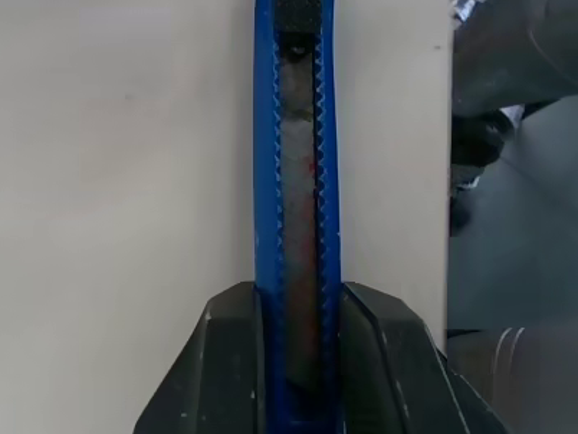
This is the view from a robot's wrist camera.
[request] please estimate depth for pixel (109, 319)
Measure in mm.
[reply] approximately 104 mm
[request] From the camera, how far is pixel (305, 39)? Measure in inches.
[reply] approximately 4.0 in
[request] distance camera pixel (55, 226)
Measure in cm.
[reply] approximately 10.8 cm
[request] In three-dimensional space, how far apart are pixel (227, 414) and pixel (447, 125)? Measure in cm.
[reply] approximately 7.4 cm
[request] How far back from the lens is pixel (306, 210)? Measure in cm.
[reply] approximately 9.4 cm
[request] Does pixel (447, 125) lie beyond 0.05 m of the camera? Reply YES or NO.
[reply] YES
